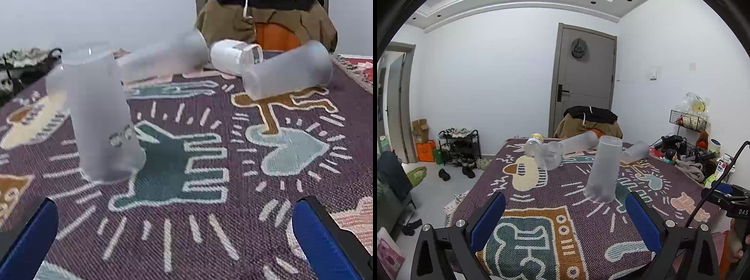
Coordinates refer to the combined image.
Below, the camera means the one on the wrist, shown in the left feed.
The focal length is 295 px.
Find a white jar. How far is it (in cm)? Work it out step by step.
Position in the image: (234, 58)
Edges: (233, 75), (238, 41)
Size in pixels = √((238 − 233)² + (75 − 41)²) = 34 px
Physical size ≈ 6.8 cm
Depth = focal length × physical size / size in pixels = 295 × 6.8 / 34 = 59.0 cm
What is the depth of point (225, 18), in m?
1.170
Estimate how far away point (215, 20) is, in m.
1.178
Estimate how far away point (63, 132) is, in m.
0.455
